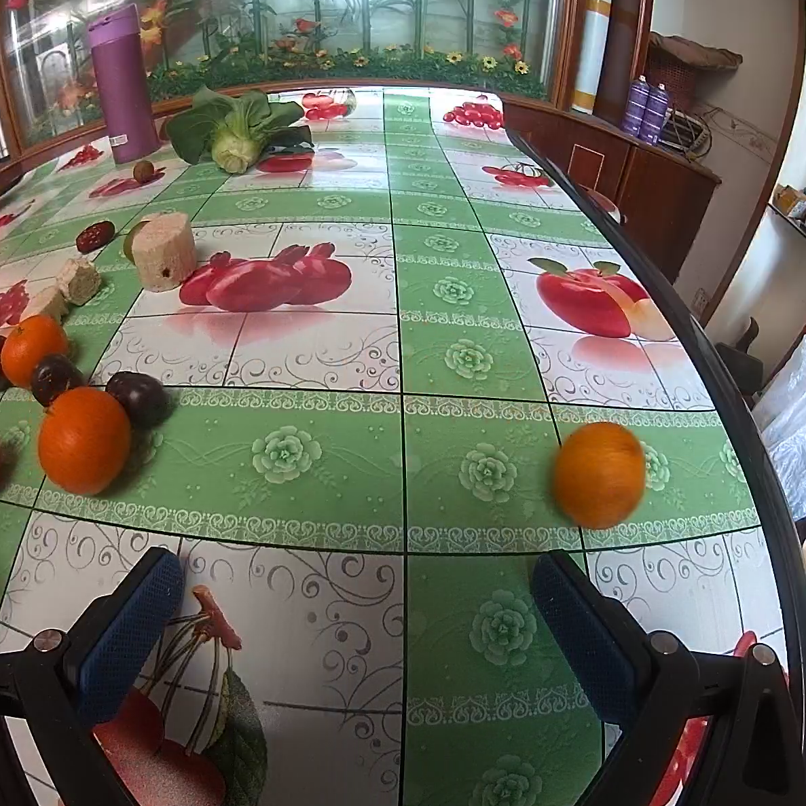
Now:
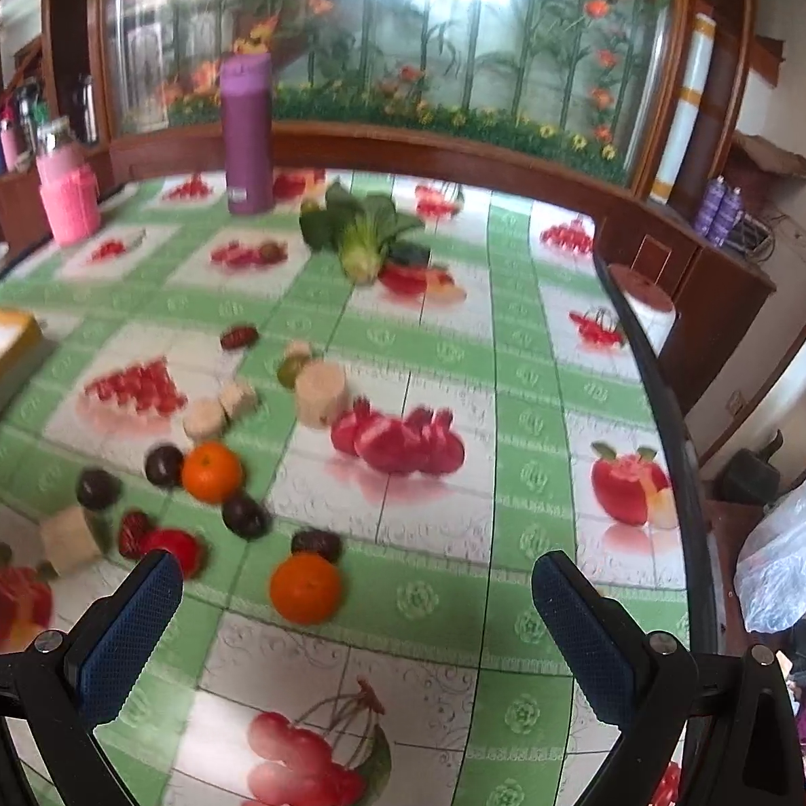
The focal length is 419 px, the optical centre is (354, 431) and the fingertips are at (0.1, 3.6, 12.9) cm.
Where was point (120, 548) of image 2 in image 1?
out of view
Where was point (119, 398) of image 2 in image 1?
out of view
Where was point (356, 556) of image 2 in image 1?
[195, 408]
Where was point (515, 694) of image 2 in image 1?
[482, 593]
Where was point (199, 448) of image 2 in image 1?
[19, 327]
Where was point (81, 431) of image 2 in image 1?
out of view
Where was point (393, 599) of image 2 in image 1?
[246, 458]
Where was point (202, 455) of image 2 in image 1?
[18, 330]
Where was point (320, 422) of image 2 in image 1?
[163, 277]
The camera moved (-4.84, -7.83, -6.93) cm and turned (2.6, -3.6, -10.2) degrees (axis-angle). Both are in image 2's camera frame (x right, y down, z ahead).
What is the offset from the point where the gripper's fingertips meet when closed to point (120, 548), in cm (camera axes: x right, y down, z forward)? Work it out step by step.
Match in image 1: out of view, so can't triangulate
Depth by eye ≈ 19.3 cm
Right of the camera ≈ -12.6 cm
Down from the camera ≈ 6.3 cm
Offset = (right, down, depth) - fingertips = (-12.6, 6.3, 19.3) - (0.1, 3.6, 12.9) = (-12.7, 2.7, 6.4) cm
Is that point where the fingertips would close? no
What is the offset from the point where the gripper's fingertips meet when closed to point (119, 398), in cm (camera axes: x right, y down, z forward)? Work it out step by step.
Match in image 1: out of view, so can't triangulate
Depth by eye ≈ 27.5 cm
Right of the camera ≈ -17.4 cm
Down from the camera ≈ -2.4 cm
Offset = (right, down, depth) - fingertips = (-17.4, -2.4, 27.5) - (0.1, 3.6, 12.9) = (-17.5, -6.0, 14.6) cm
Is that point where the fingertips would close? no
